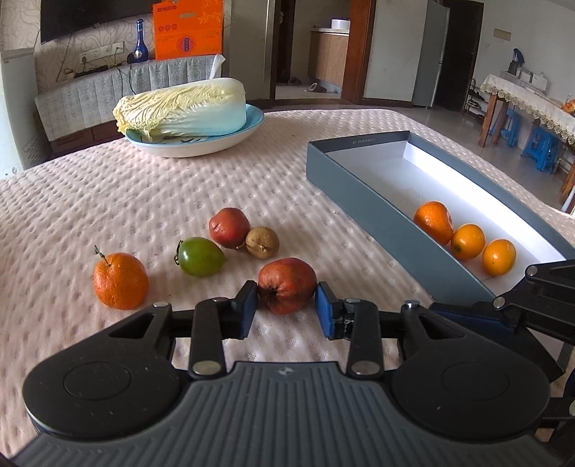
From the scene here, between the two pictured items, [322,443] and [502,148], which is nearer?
[322,443]

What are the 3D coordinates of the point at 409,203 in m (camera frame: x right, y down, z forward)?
(0.128, -0.023, 0.260)

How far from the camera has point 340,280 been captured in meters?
0.185

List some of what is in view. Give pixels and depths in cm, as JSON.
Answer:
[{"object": "small brown fruit", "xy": [262, 243], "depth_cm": 18.5}, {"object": "napa cabbage", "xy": [183, 108], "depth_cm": 30.7}, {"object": "blue plate", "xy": [201, 142], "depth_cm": 28.2}, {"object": "orange", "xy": [120, 276], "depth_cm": 13.9}, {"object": "green fruit", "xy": [199, 256], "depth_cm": 16.8}, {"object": "wrinkled red apple", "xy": [287, 284], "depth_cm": 13.5}]

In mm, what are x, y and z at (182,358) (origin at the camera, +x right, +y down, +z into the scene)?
(-59, 75, 130)

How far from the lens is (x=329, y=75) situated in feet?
9.391

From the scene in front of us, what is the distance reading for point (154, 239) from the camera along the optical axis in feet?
0.669

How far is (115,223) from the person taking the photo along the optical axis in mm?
214

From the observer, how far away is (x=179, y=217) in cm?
22.7

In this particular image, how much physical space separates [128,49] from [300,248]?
1.996 metres

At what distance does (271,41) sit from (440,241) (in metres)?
2.125

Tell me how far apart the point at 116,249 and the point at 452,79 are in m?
4.325

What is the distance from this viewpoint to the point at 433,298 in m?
0.173

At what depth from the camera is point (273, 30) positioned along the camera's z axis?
1.674 metres

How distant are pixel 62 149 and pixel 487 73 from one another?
5.009m

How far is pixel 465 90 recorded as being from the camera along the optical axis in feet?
10.080

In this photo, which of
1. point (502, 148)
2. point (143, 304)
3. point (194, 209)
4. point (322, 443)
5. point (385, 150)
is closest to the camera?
point (322, 443)

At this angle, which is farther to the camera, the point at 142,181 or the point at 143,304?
the point at 142,181
